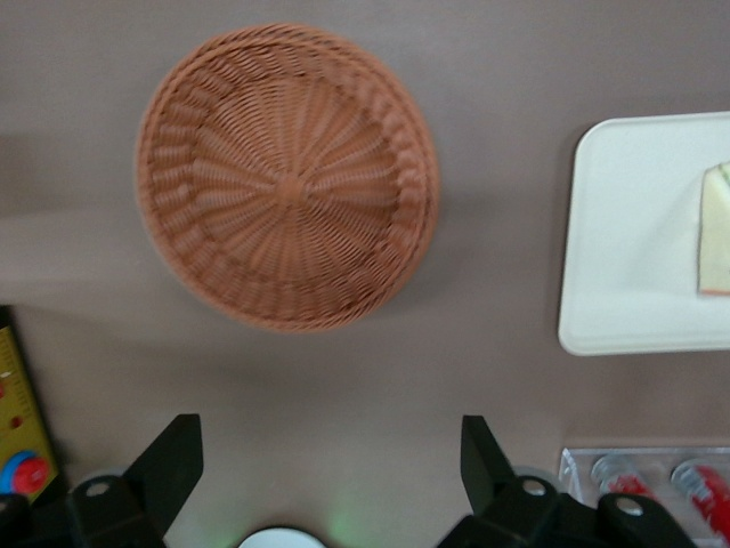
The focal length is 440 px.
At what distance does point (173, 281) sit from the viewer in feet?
1.709

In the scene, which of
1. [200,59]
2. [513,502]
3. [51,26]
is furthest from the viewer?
[51,26]

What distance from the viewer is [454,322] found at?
529 mm

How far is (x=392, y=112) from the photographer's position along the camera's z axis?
406 millimetres

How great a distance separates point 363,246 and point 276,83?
0.603 ft

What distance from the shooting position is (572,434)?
58.4 cm

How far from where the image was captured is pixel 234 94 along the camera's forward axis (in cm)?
43.4

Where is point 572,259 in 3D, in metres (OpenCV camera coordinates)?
(0.229, -0.023, 0.495)

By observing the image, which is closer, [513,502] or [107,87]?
[513,502]

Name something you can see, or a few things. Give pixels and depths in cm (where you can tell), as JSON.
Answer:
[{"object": "basket", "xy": [288, 176], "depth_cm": 46.2}, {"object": "sandwich", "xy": [716, 227]}, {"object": "tray", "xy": [629, 240], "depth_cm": 48.6}]

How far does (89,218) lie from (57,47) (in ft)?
0.564

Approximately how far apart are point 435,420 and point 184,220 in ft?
1.289

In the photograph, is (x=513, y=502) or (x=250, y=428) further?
(x=250, y=428)

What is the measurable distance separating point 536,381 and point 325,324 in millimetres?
283

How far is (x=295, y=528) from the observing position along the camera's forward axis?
2.153ft

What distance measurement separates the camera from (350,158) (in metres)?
0.452

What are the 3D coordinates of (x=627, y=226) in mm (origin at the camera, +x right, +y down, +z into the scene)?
(284, -58, 481)

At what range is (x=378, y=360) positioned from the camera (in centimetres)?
55.1
